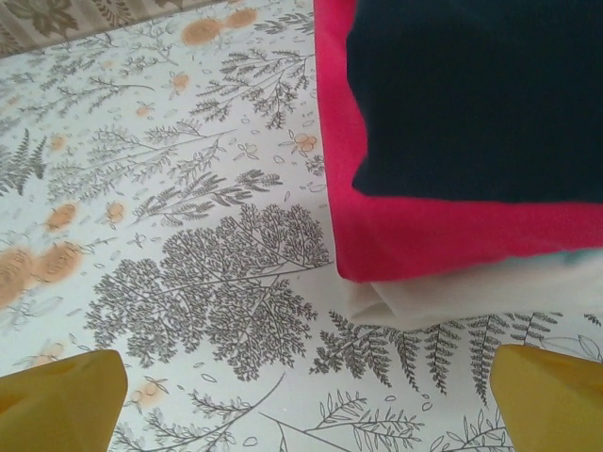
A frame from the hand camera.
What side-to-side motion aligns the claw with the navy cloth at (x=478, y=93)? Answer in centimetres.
Right by 4.1 cm.
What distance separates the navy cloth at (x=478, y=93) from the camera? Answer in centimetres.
8.9 cm.
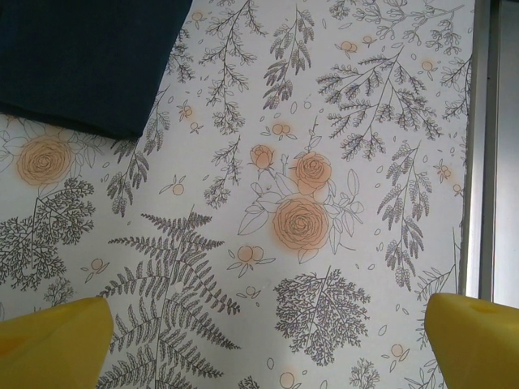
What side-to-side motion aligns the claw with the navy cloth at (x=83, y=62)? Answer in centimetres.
Left by 14.5 cm.
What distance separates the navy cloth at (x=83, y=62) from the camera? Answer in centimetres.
24.9 cm.
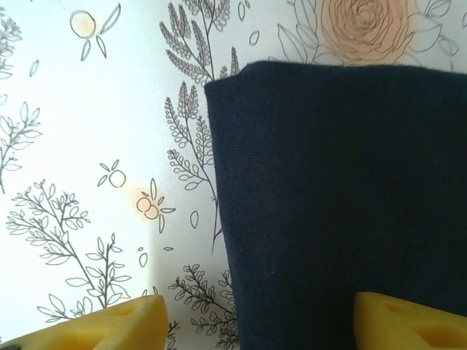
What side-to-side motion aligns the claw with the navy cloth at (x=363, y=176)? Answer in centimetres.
Right by 3.6 cm.
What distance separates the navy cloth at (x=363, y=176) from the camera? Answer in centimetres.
10.9 cm.
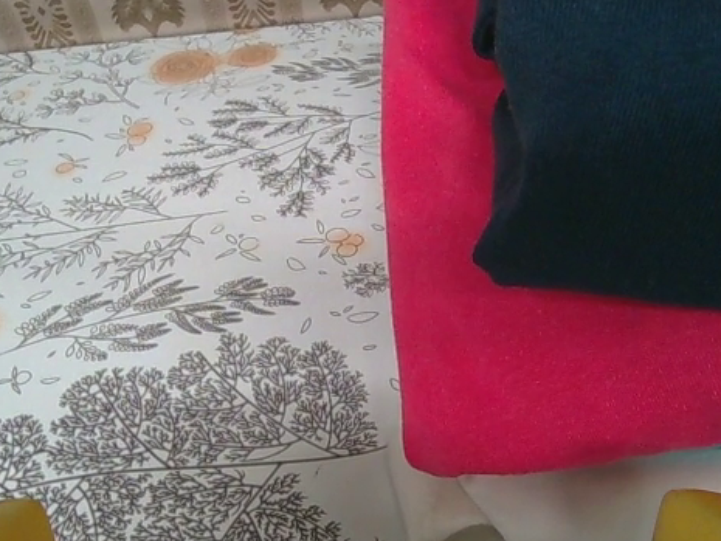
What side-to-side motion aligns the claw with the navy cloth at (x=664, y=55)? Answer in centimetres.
Right by 4.1 cm.
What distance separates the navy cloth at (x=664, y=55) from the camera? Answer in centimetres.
8.0 cm.
